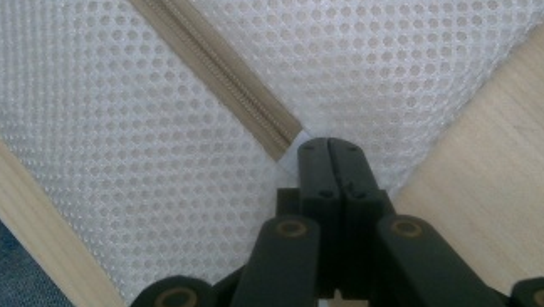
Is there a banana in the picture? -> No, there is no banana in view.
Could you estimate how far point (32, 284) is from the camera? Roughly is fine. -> Around 167 millimeters
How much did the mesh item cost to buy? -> Can't tell from the photo.
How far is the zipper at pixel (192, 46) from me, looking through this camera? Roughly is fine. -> Around 114 millimeters
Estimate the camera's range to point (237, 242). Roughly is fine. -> Around 106 millimeters
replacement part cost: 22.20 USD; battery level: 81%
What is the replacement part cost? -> The replacement part cost is 22.20 USD.
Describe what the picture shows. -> A black gripper is over the end of a tan zipper on a piece of white mesh fabric, which lies on a light wooden surface.
